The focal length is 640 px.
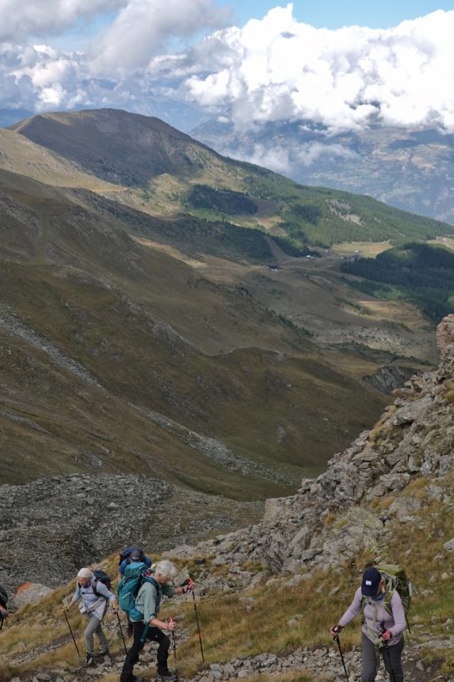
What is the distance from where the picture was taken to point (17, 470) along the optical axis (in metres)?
65.9

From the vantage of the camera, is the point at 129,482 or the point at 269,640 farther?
the point at 129,482

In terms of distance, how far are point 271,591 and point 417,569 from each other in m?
6.43

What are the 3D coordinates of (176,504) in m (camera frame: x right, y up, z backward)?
(-5.43, -17.48, -67.12)

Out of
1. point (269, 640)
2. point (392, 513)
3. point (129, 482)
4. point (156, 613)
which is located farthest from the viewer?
point (129, 482)

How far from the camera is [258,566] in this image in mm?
30092

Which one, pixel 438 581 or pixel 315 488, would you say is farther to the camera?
pixel 315 488

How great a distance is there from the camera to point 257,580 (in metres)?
28.3

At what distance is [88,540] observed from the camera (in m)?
52.8

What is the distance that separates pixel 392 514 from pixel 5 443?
53.8m

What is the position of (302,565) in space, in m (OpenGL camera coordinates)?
(3.20, -9.54, -27.01)

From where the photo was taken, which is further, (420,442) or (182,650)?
(420,442)

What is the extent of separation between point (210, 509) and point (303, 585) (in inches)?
1780

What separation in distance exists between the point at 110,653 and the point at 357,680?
9632 mm

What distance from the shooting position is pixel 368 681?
15.4 metres

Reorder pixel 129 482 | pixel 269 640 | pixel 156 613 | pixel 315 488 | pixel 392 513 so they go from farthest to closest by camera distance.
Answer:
1. pixel 129 482
2. pixel 315 488
3. pixel 392 513
4. pixel 269 640
5. pixel 156 613

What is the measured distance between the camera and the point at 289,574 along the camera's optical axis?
88.5 feet

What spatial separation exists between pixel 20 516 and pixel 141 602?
1509 inches

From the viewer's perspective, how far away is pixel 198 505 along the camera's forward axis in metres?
69.3

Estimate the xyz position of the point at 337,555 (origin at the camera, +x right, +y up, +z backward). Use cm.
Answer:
(444, -871, -2579)

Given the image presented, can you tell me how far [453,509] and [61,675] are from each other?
50.3 feet

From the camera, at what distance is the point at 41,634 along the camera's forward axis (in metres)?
27.5

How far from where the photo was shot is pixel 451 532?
2332 cm
